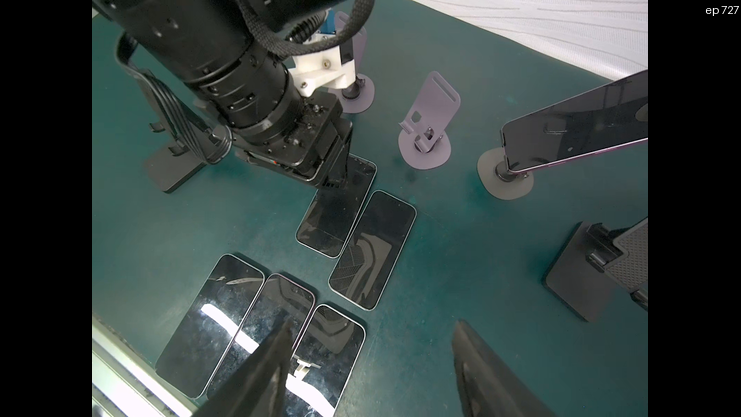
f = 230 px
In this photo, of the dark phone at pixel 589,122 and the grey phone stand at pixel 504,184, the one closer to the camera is the dark phone.
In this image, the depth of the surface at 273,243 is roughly 336 mm.
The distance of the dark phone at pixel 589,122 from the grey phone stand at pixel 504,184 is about 123 mm.
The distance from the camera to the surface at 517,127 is 302 mm.
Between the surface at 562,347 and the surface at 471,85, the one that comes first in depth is the surface at 562,347.
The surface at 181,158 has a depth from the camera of 370 mm.
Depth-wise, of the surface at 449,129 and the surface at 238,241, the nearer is the surface at 238,241.
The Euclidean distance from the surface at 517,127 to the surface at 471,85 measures 159 mm.
